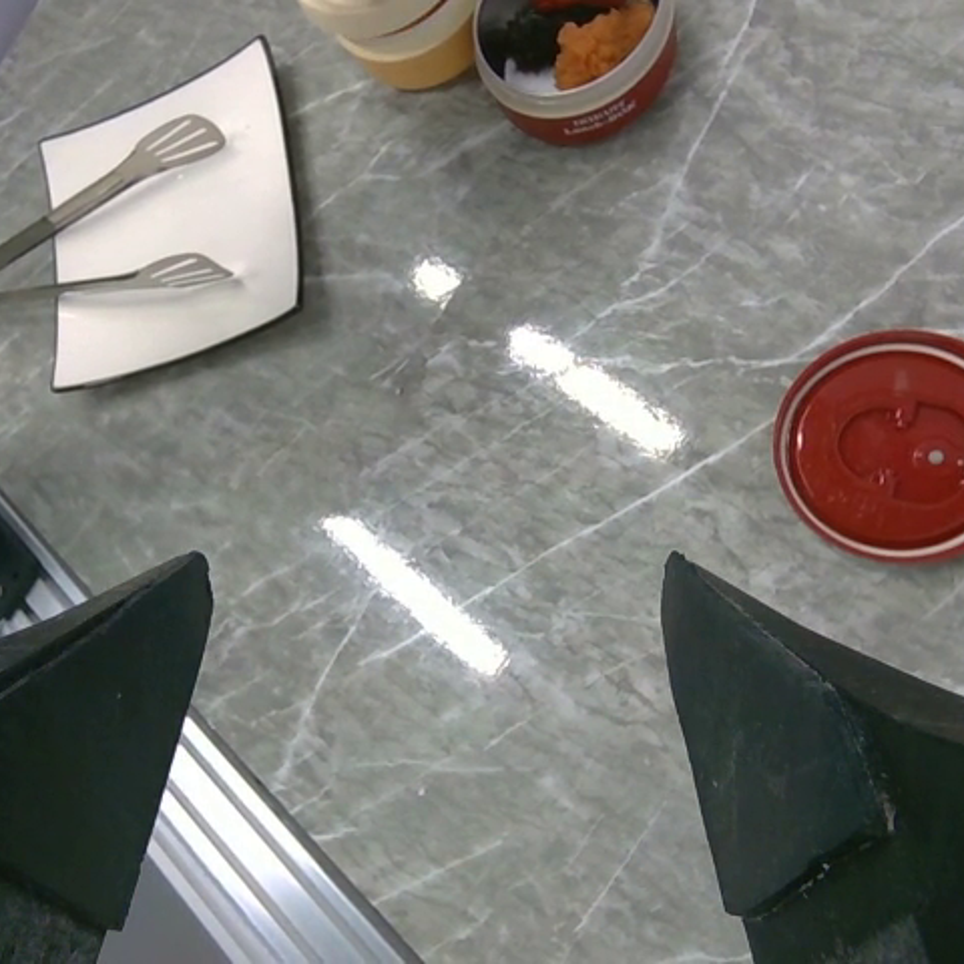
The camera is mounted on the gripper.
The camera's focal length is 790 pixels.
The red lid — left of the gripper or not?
No.
